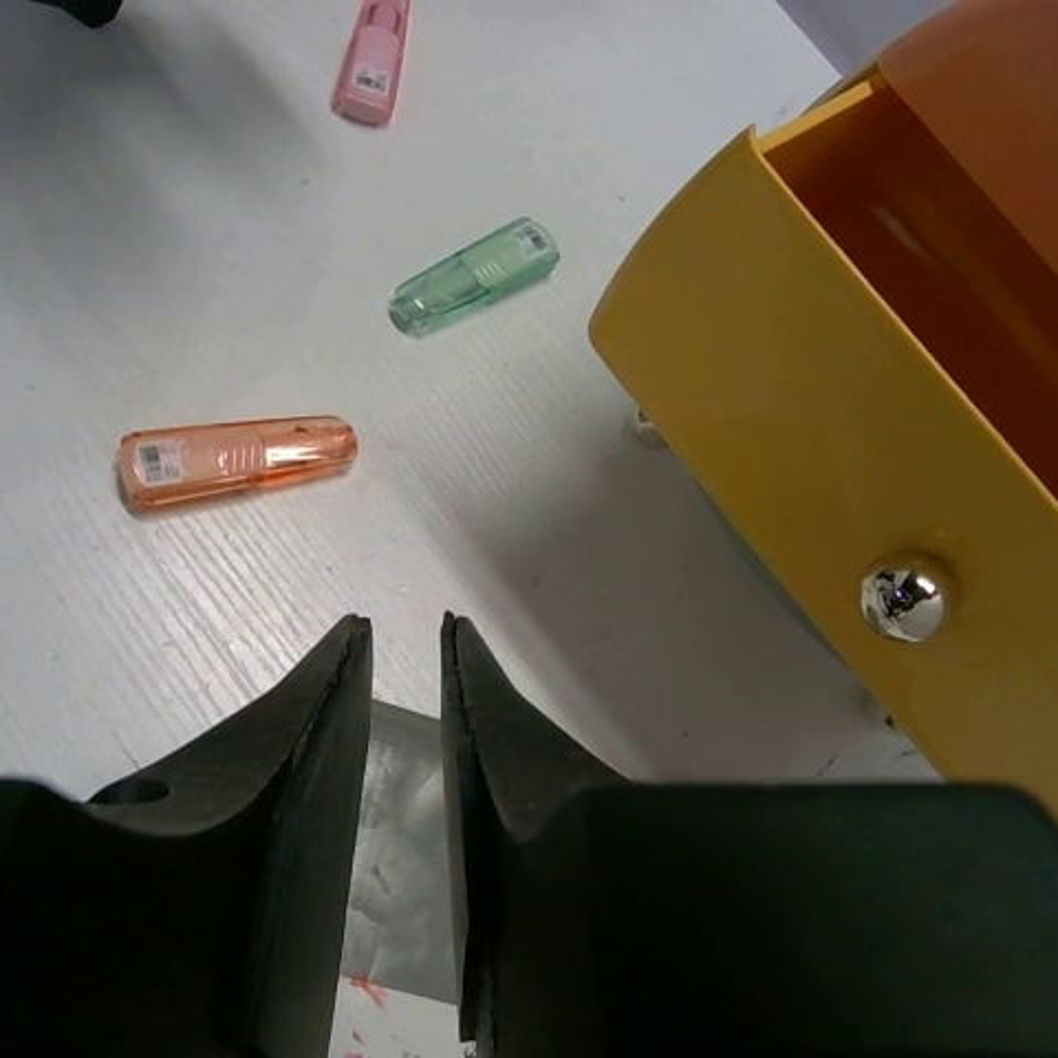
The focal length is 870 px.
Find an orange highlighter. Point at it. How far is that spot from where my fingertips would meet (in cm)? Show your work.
Where the fingertips would meet: at (404, 638), depth ≈ 14.9 cm
Orange highlighter: at (179, 463), depth ≈ 29.7 cm
Ahead = object depth - fingertip depth = 29.7 - 14.9 = 14.8 cm
Right of the fingertips ≈ -8.4 cm
Down from the fingertips ≈ -4.3 cm
Distance = √(ahead² + right² + down²) = √(14.8² + (-8.4)² + (-4.3)²) = 17.6 cm
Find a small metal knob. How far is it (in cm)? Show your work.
Position in the image: (909, 594)
Edge pixels: (907, 556), (907, 642)
Apparent size = 642 - 556 = 86 px
True size ≈ 2.1 cm
Distance = focal length × true size / apparent size = 870 × 2.1 / 86 = 21.2 cm
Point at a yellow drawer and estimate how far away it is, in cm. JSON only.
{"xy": [834, 441], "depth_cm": 21.2}
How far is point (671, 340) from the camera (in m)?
0.234
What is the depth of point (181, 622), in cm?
29.2
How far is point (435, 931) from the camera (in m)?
0.271
